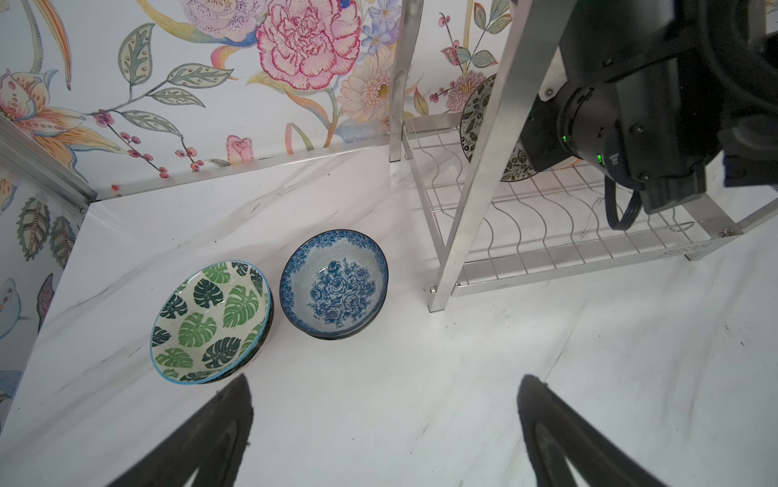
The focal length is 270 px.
Would the green-leaf bowl at (x=210, y=321) require a move to the left to line up with the stationary gripper? Answer: No.
In camera terms, the target is the blue-and-white floral bowl at (x=334, y=285): what left/right, up/down and forward/back move should the green-leaf bowl at (x=210, y=321) make to get there? I need it in mm. Positive means right and up and forward. Answer: 142, 37, 15
